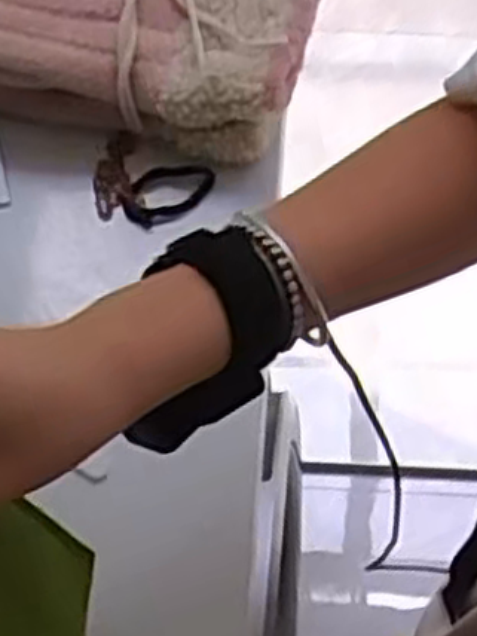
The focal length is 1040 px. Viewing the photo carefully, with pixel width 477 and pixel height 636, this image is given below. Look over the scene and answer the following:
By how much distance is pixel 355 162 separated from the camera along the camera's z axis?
42.6 cm

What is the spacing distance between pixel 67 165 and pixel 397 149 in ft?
0.955

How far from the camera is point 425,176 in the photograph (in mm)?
412

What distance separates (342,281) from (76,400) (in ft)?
0.401

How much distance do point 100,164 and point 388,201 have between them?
0.929 feet

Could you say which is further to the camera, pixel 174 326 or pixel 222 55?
pixel 222 55

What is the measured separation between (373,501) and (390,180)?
3.657ft

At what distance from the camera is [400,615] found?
138.1 centimetres

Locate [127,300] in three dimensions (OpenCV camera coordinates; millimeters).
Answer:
(-38, -6, 369)

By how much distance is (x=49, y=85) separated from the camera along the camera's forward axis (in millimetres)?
626

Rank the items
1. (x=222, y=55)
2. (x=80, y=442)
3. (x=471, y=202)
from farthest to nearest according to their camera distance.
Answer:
(x=222, y=55), (x=471, y=202), (x=80, y=442)

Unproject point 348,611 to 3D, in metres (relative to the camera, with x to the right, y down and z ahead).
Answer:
(0.148, 0.397, 1.374)

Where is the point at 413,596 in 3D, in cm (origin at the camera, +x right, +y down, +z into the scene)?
(24.2, 38.5, 139.9)

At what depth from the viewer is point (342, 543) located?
1.426m

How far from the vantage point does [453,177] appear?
41.2cm

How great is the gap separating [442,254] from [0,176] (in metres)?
0.323

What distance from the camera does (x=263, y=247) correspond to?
0.388 m

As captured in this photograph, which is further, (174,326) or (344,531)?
(344,531)

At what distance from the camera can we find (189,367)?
0.368 meters

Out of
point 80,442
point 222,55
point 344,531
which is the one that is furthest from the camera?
point 344,531

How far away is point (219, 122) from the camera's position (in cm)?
61.4

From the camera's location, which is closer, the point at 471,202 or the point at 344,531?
the point at 471,202

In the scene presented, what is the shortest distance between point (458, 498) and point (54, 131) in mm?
951
